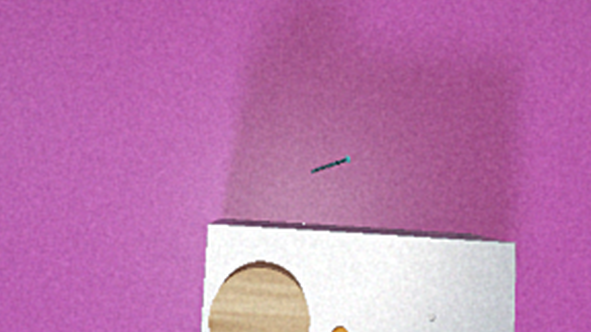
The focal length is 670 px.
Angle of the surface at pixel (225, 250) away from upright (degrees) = 90
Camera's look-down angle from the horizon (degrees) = 87
